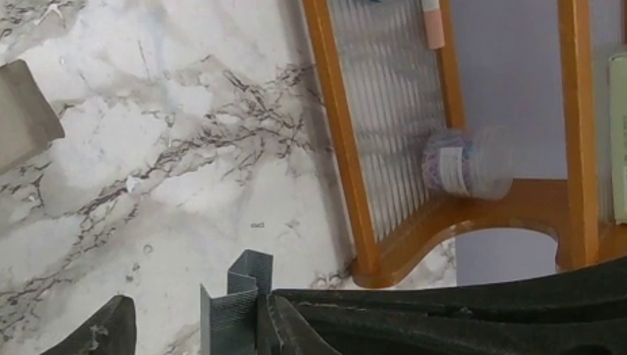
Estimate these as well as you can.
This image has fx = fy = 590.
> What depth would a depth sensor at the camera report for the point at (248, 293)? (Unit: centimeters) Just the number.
14.7
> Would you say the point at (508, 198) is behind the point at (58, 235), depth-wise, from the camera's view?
yes
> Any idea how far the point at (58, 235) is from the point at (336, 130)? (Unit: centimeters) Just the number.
20.8
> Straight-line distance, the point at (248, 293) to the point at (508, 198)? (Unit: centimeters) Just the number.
39.5
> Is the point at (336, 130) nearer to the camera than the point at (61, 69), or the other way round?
point at (61, 69)
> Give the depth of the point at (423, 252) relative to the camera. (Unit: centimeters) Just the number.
47.6
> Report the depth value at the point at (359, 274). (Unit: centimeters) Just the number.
45.5
